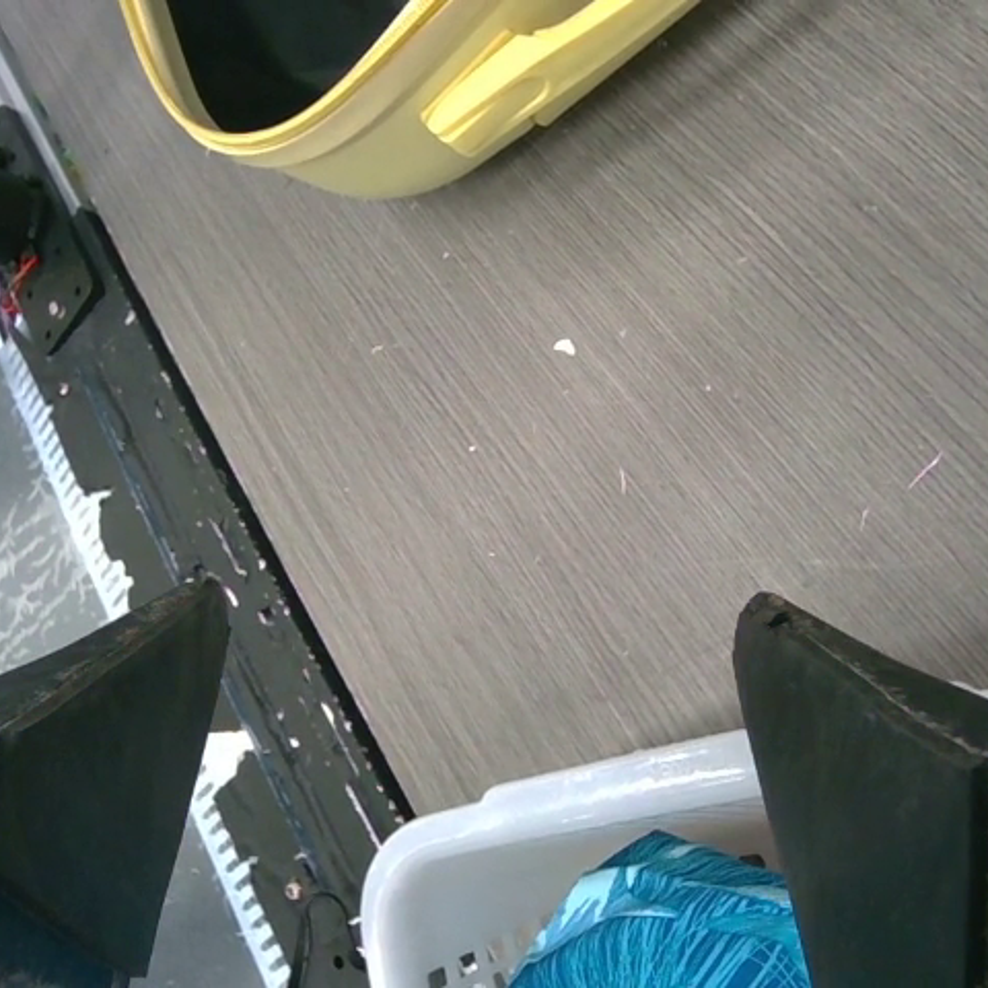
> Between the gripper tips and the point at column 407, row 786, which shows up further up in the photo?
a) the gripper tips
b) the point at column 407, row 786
a
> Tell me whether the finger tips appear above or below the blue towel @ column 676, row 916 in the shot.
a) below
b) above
b
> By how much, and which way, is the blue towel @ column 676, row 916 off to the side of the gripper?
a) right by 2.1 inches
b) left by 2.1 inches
a
